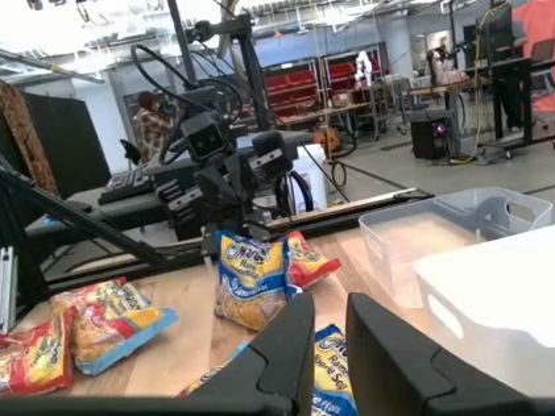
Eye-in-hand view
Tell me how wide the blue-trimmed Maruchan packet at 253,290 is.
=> That'd be about 8.8cm.
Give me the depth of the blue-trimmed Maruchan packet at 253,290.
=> It's roughly 51.6cm from the lens.
